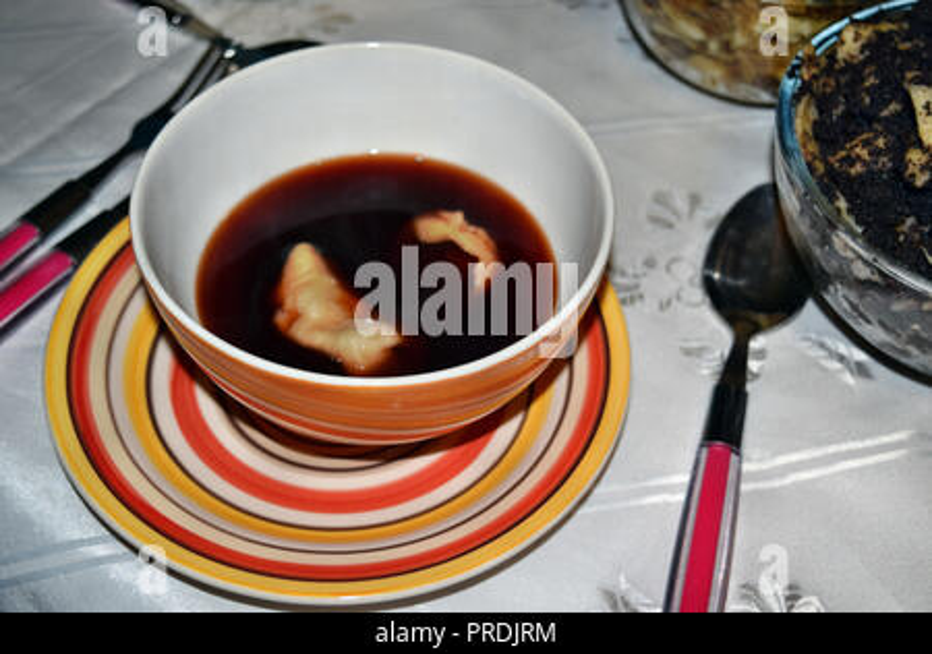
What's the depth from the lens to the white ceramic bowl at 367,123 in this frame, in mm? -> around 517 millimeters
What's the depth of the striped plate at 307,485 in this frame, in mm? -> around 441 millimeters
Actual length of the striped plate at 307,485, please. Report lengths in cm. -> around 16.2 centimeters
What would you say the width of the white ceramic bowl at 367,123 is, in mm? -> around 135 millimeters
